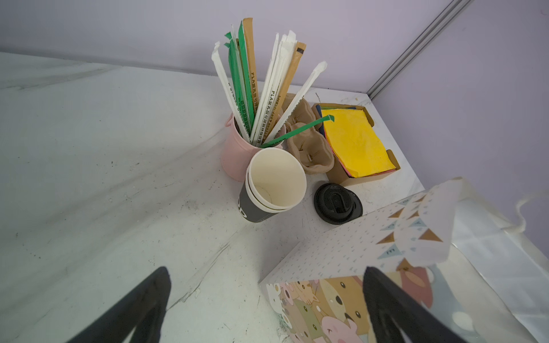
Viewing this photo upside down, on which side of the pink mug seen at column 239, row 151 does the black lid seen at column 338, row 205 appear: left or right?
left
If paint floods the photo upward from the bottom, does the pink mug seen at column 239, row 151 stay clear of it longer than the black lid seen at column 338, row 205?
yes
